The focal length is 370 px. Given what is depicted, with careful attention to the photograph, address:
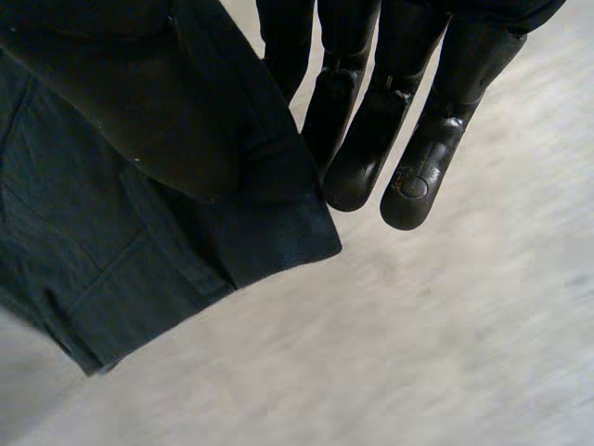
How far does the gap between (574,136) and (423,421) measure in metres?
0.565

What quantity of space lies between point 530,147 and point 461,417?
1.524ft

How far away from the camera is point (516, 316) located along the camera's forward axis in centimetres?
56.0

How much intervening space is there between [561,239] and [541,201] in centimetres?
7.0

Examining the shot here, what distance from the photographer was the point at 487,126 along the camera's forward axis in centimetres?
64.1

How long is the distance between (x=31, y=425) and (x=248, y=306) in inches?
11.91

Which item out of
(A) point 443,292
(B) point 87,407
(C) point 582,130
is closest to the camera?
(B) point 87,407

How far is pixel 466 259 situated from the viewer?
0.573m

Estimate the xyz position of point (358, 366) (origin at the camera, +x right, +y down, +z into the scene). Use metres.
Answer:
(0.091, 0.206, 0.514)

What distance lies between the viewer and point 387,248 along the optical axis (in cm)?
56.3

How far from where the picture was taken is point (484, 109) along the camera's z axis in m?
0.650

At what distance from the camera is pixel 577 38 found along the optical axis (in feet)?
2.359

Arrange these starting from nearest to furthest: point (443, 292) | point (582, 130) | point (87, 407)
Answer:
point (87, 407), point (443, 292), point (582, 130)

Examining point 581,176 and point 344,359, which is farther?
point 581,176

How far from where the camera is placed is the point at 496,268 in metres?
0.575

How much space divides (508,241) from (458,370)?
0.223 metres

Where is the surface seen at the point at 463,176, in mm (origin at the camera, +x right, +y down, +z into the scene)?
(285, -74, 611)

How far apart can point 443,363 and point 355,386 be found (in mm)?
136

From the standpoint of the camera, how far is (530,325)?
1.832 feet

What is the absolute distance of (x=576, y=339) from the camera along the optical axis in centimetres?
56.2

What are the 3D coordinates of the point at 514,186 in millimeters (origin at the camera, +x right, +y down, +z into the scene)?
(376, -57, 618)

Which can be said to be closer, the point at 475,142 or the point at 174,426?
the point at 174,426
